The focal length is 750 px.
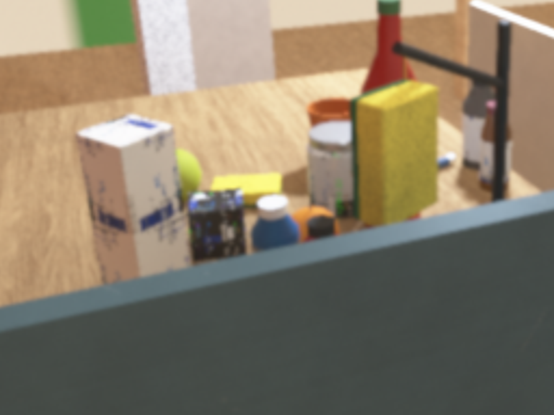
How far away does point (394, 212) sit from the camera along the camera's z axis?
543 mm

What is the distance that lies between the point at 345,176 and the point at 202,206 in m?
0.19

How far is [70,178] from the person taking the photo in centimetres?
121.9

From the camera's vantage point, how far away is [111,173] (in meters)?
0.83

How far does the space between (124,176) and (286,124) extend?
23.14 inches

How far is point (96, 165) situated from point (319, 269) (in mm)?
523

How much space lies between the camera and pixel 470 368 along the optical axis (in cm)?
42.3

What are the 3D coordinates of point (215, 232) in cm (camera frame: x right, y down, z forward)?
(-7.1, 2.8, 93.9)

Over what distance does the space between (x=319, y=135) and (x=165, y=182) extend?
0.23 meters

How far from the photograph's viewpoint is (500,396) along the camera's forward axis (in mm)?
439

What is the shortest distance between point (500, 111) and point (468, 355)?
0.30 metres

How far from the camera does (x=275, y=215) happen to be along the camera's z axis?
32.36 inches

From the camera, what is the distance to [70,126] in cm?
143.3

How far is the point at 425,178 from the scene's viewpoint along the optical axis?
1.822ft

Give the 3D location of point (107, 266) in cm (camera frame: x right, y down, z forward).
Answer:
(-18.6, 6.4, 90.7)

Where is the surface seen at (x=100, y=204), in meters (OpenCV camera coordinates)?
(-0.187, -0.006, 0.866)

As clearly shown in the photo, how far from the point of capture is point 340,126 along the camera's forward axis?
1.02 m

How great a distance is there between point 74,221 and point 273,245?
371 millimetres
